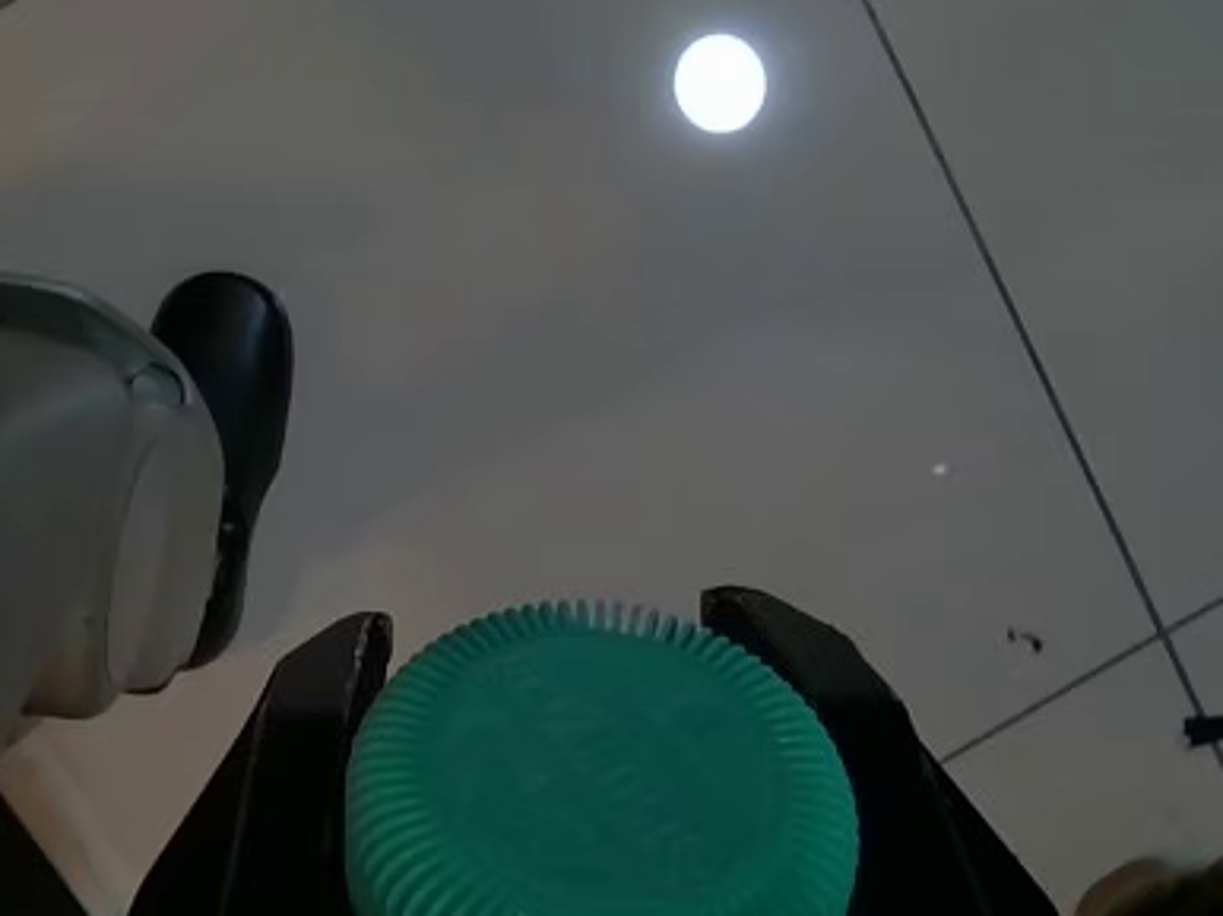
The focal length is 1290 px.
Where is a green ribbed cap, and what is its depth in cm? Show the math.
Location: (603, 832)
Endpoints: (350, 874), (853, 874)
Apparent span = 853 − 350 = 503 px
True span ≈ 2.6 cm
Depth = focal length × true span / apparent span = 1290 × 2.6 / 503 = 6.7 cm
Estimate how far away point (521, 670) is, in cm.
7.4
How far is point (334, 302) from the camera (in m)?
0.62
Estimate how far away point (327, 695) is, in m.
0.08
